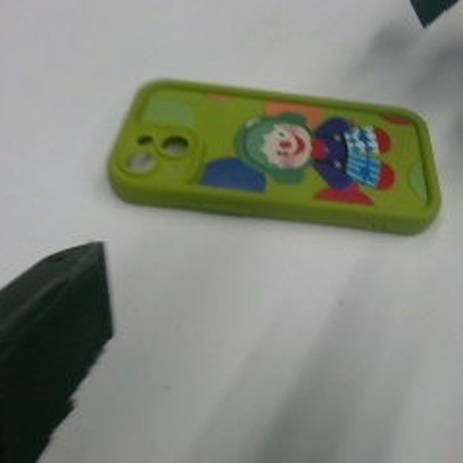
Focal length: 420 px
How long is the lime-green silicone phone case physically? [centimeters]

approximately 15.0 cm

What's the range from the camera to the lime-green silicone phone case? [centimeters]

approximately 19.8 cm

